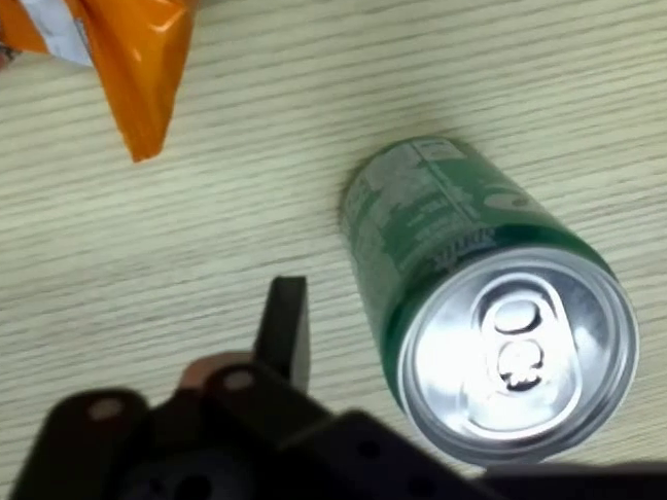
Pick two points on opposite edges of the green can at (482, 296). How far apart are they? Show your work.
Physical size ≈ 5.3 cm
Opposite edges: (371, 331), (604, 259)
Size in the image = √((604 - 371)² + (331 - 259)²) = 244 px
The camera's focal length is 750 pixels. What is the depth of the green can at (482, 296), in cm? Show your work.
Depth = focal length × physical size / size in the image = 750 × 5.3 / 244 = 16.3 cm
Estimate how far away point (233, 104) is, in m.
0.237
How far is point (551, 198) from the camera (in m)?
0.266
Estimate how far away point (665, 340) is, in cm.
29.4
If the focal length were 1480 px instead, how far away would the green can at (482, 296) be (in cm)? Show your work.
Depth = focal length × physical size / size in the image = 1480 × 5.3 / 244 = 32.1 cm
